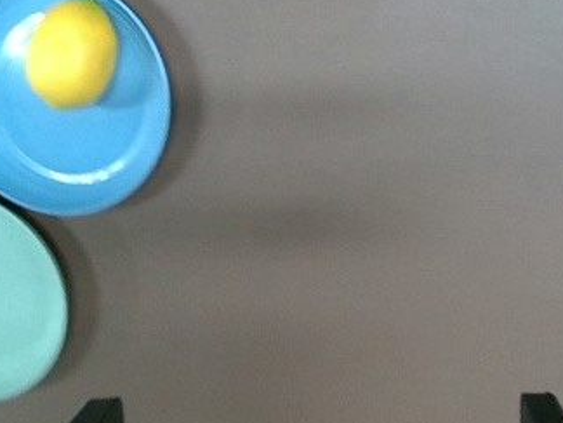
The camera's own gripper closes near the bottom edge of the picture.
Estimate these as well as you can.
Where do I need to move, side to side and up and down, to be pointing at the lemon at 73,47?
A) 207 mm right, then 103 mm down B) 207 mm right, then 103 mm up C) 207 mm left, then 103 mm down D) 207 mm left, then 103 mm up
D
how far ahead of the gripper tips is the lemon at 73,47 along its axis
A) 353 mm B) 521 mm
A
